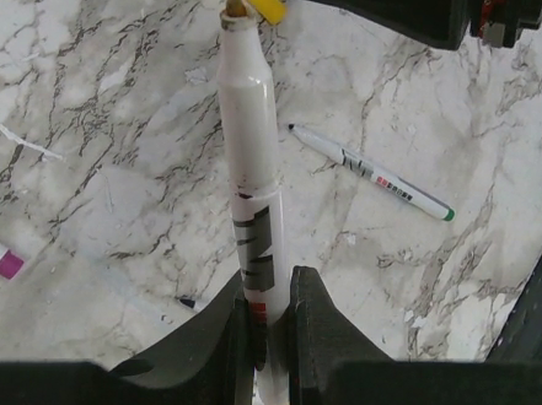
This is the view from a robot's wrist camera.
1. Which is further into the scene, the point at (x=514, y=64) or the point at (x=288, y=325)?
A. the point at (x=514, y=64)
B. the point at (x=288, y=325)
A. the point at (x=514, y=64)
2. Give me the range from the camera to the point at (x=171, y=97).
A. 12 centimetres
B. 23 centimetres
B. 23 centimetres
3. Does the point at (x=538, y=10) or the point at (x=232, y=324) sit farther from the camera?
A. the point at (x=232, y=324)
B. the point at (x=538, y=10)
B. the point at (x=538, y=10)
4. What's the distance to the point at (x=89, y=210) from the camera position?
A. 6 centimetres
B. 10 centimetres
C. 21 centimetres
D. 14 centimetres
C. 21 centimetres
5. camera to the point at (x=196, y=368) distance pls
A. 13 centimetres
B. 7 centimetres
B. 7 centimetres
